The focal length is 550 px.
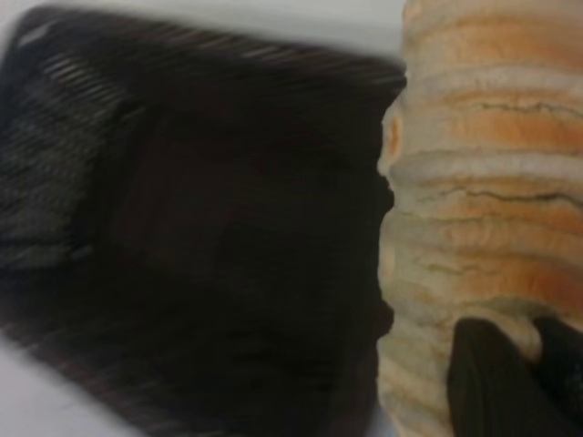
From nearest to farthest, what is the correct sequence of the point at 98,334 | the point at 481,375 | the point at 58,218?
the point at 481,375, the point at 98,334, the point at 58,218

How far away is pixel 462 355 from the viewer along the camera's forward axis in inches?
4.58

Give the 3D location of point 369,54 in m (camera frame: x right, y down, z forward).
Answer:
(0.053, -0.108, 0.356)

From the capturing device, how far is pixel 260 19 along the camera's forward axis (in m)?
0.405

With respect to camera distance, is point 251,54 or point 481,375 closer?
point 481,375

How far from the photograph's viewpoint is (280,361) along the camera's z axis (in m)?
0.328

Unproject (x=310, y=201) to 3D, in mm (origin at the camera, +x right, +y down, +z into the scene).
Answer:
(15, -13, 345)

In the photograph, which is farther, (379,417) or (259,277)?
(259,277)

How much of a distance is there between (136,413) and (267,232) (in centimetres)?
14.4

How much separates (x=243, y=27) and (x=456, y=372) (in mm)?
345

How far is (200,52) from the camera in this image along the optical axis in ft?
1.337

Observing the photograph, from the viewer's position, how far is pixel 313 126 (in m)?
0.358

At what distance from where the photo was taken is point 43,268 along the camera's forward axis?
0.436 m

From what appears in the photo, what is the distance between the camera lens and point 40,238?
0.434m

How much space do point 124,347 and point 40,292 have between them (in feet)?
0.310

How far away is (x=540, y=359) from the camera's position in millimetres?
119

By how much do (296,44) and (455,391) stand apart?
1.012ft

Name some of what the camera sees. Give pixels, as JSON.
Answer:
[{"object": "bread", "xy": [483, 181]}]
